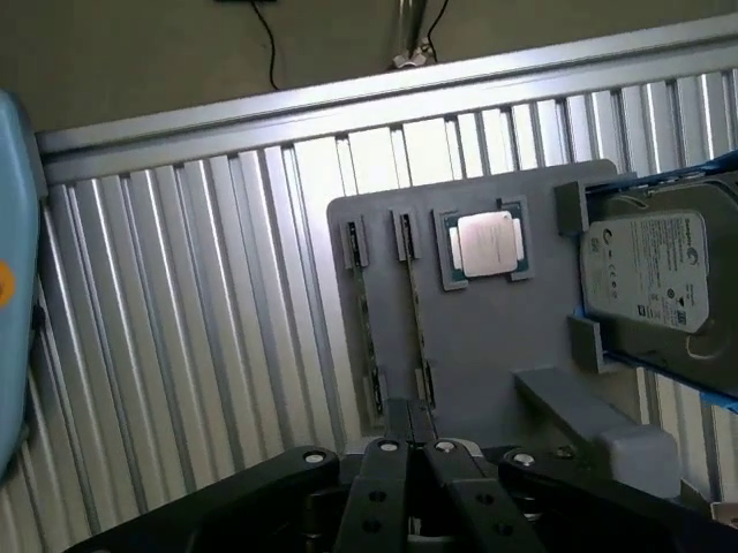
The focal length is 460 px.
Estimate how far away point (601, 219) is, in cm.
28.6
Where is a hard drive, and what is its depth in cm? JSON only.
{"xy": [660, 242], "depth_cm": 23.3}
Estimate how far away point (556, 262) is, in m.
0.326
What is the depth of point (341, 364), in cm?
33.5
